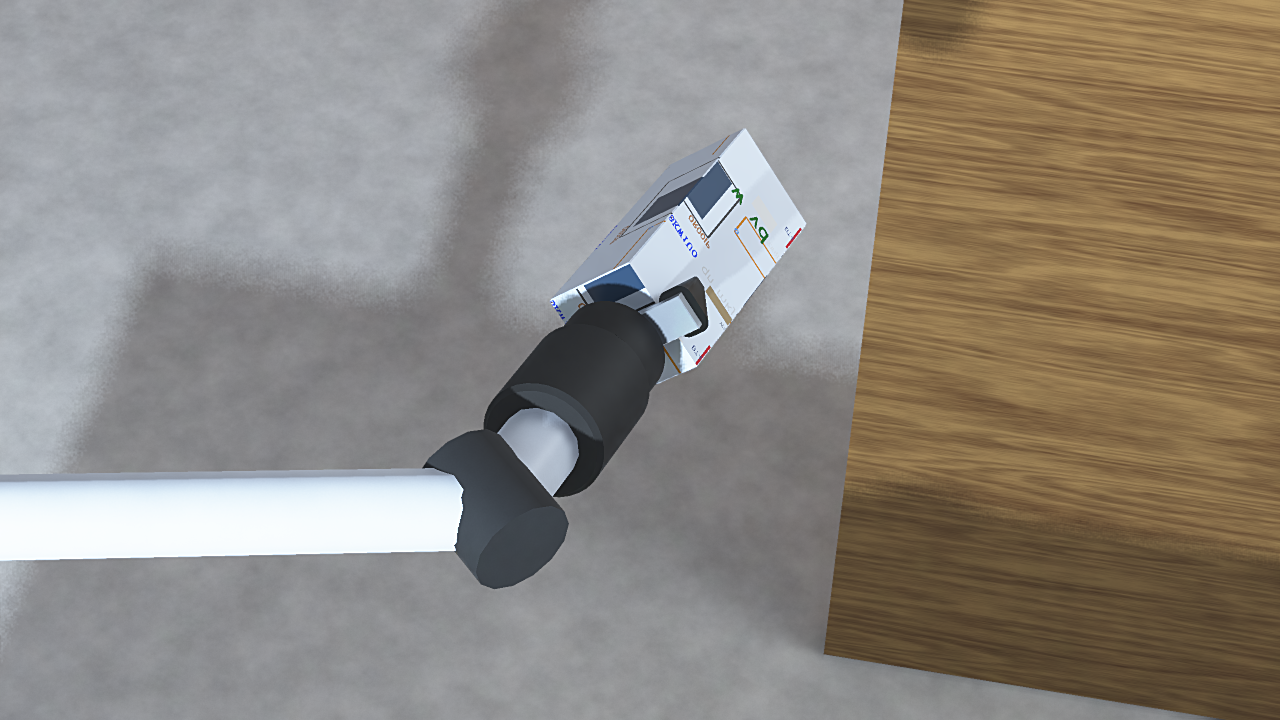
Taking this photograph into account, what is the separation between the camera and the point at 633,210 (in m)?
1.808

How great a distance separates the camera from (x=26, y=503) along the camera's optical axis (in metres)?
1.472

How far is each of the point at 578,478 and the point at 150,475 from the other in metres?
0.237

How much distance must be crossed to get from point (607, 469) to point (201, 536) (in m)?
1.778

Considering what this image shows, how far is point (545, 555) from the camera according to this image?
1.546 m

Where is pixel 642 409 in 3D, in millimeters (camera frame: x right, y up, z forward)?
(1, -27, 1647)

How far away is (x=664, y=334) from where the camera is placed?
1.679 m

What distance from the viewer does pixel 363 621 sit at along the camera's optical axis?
3116 mm

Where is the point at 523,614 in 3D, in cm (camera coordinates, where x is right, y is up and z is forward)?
(-12.2, -26.7, 312.7)

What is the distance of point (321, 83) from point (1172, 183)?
4.672 feet

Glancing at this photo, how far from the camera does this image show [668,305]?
166.9cm

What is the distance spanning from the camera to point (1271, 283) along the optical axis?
2.587m

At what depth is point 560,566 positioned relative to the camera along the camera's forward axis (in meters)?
3.171

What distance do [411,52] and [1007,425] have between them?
3.907 feet

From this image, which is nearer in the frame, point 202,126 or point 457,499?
point 457,499

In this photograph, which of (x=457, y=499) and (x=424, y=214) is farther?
(x=424, y=214)
